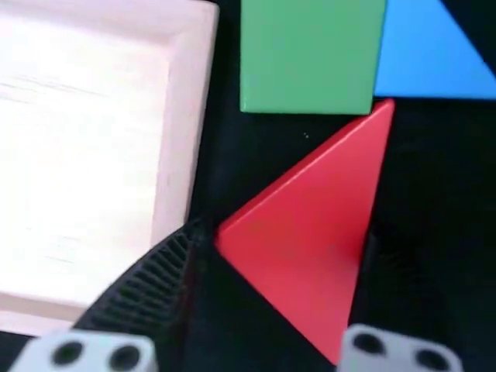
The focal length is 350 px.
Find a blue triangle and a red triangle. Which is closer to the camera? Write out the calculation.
Blue triangle: at (430, 53), depth ≈ 9.5 cm
Red triangle: at (311, 256), depth ≈ 11.8 cm
Comparison: 9.5 < 11.8
Closer: blue triangle
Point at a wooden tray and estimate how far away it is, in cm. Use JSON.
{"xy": [190, 117], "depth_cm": 10.8}
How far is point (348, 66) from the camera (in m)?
0.10
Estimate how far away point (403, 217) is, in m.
0.12
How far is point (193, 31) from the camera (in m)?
0.10
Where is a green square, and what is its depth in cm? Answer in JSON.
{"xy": [311, 53], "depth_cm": 9.7}
